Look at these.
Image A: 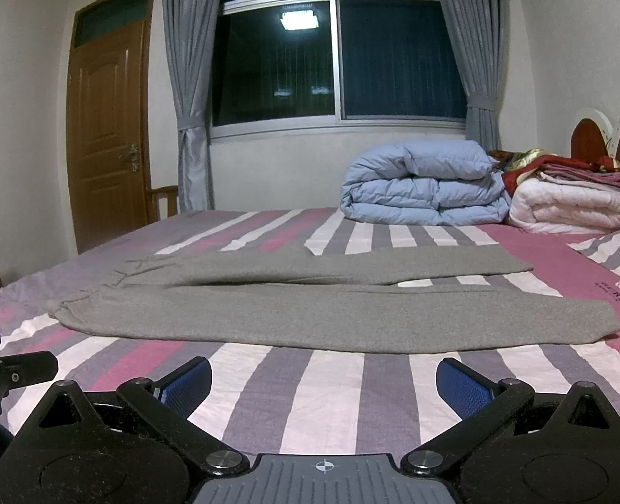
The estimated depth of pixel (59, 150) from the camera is 2.07m.
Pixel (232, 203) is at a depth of 2.06m.
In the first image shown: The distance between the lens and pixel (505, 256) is 0.63m.
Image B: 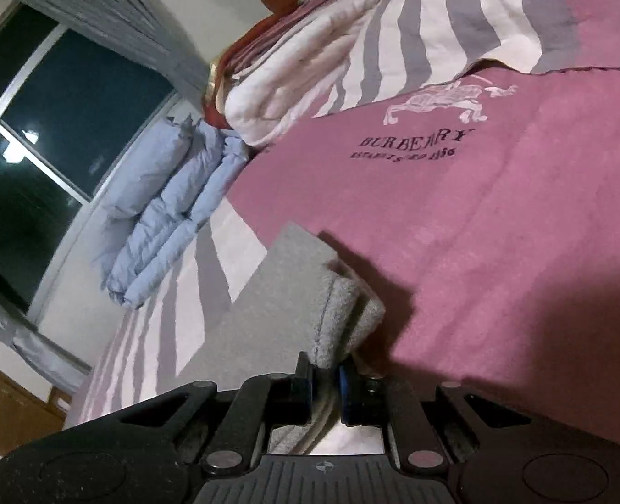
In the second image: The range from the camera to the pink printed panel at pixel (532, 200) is 0.14m.
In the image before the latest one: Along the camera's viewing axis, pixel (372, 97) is 1.88m out.
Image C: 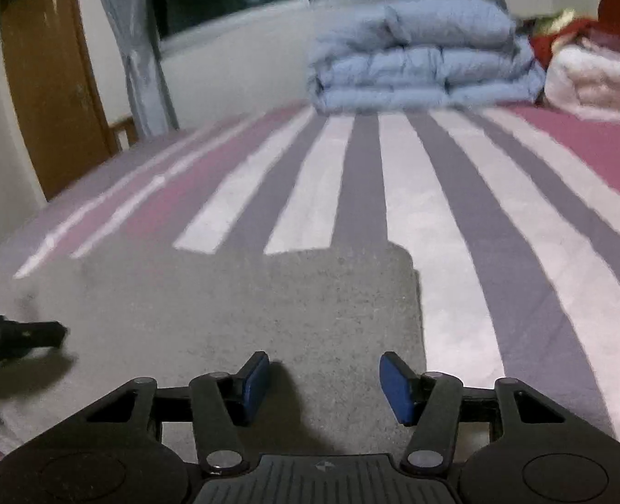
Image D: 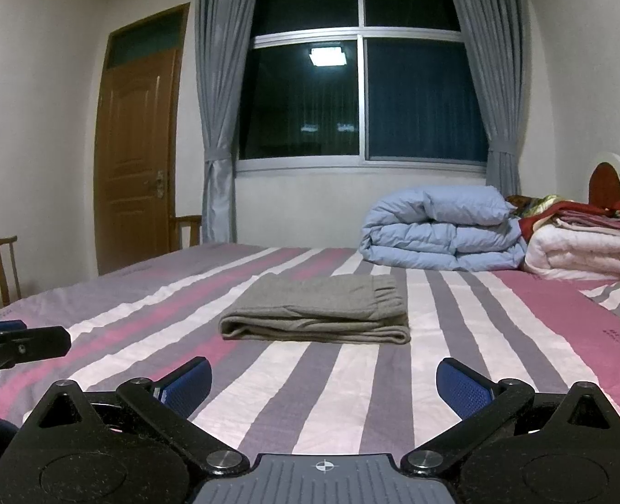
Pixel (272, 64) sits 2.07m from the camera.
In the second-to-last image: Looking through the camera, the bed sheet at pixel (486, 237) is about 0.23m away.
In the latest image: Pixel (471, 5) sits 1.59m from the camera.
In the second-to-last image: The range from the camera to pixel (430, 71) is 0.63m.
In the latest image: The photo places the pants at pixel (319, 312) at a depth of 0.50m.
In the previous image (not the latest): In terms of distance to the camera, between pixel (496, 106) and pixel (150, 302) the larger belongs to pixel (496, 106).
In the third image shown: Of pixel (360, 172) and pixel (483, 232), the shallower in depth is pixel (483, 232).
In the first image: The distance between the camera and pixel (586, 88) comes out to 1.07m.
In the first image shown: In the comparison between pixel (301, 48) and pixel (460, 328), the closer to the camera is pixel (460, 328).
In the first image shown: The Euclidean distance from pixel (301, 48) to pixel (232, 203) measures 1.08m.
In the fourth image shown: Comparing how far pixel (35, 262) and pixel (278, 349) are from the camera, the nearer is pixel (278, 349).
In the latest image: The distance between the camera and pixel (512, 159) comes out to 1.67m.
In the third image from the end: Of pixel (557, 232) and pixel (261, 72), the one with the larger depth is pixel (261, 72).
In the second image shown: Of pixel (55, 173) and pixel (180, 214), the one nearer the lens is pixel (180, 214).
